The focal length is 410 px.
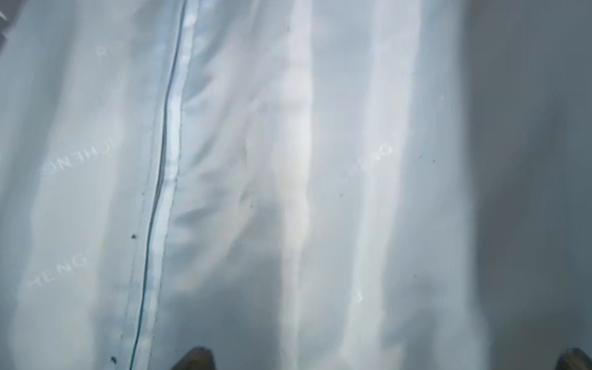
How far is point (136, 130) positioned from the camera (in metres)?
0.258

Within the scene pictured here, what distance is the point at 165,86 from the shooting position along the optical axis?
25.6 centimetres

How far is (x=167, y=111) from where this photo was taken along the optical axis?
25.3cm

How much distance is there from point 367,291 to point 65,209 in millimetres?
176

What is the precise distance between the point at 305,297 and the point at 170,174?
0.098 m

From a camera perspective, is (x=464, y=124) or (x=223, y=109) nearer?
(x=464, y=124)

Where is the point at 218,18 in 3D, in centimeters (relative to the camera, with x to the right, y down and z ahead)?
(-4.4, -9.3, 25.2)

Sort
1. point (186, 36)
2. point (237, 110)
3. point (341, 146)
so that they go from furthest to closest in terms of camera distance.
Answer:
point (186, 36) > point (237, 110) > point (341, 146)

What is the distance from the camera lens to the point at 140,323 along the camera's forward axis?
236mm

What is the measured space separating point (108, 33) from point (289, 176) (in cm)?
15.0

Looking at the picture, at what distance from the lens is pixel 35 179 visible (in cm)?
27.6

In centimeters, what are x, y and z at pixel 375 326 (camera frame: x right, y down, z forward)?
(3.8, 6.0, 19.3)

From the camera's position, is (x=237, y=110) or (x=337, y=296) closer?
(x=337, y=296)

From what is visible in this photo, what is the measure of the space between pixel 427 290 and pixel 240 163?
11.4 centimetres

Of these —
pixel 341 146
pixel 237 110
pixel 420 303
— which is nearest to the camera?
pixel 420 303

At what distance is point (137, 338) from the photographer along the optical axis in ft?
0.772

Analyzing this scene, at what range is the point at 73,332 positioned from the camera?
0.816 ft

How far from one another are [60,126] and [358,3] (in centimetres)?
18.8

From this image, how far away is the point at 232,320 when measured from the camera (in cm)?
21.8

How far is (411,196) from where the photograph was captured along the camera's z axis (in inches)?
7.69

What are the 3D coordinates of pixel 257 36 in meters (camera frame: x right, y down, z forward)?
(-0.020, -0.080, 0.240)

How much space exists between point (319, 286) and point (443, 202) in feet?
0.231

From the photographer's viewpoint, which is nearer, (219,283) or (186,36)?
(219,283)
